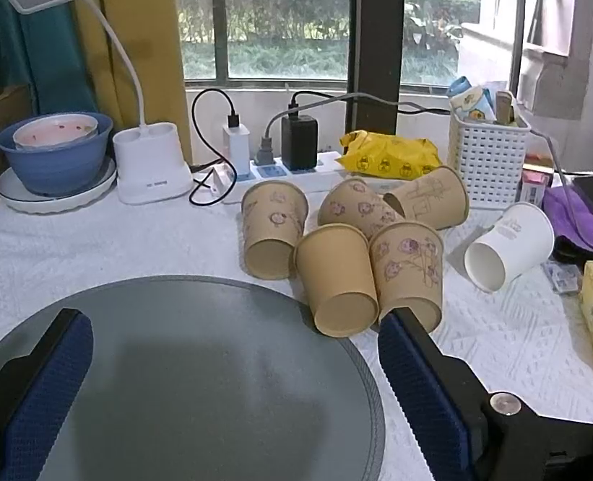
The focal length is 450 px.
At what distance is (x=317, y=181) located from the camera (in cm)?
59.1

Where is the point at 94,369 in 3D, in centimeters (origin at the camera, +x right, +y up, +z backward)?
(-15.4, -10.6, -31.5)

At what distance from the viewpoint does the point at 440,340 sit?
36.4 cm

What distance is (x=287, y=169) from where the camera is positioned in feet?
1.946

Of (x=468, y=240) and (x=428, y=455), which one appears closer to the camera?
(x=428, y=455)

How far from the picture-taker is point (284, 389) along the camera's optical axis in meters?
0.319

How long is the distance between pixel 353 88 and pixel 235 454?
1.858 ft

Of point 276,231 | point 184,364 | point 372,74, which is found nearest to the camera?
point 184,364

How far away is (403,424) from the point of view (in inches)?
11.54

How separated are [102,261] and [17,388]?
0.395m

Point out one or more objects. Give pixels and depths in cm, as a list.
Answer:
- power strip (285, 168): 59.9 cm
- plate (58, 203): 50.4 cm
- desk lamp (148, 168): 57.2 cm
- white basket (487, 161): 52.3 cm
- round grey mat (184, 413): 29.3 cm
- white paper cup (509, 247): 38.8 cm

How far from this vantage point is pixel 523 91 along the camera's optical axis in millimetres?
1993

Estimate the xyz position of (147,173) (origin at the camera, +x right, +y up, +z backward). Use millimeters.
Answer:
(-200, 90, -573)

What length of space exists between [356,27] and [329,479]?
0.594 meters

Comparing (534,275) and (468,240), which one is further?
(468,240)

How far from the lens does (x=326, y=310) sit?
0.345 m

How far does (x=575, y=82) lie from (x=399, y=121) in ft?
5.989

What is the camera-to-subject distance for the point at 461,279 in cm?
43.4
